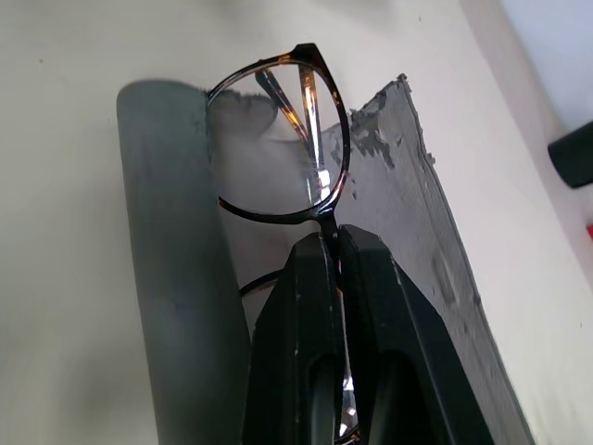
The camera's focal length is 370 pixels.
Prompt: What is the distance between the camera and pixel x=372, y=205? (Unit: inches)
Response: I'd estimate 5.6 inches.

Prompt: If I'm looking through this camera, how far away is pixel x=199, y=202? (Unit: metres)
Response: Maybe 0.103 metres.

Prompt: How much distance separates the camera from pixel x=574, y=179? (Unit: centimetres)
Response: Estimated at 41.6 centimetres.

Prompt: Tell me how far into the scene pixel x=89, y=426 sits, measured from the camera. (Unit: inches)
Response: Pixel x=89, y=426 sits about 3.6 inches away.

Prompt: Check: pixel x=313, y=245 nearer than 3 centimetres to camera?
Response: Nope

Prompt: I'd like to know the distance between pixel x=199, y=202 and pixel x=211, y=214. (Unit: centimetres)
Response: My estimate is 0.5 centimetres.

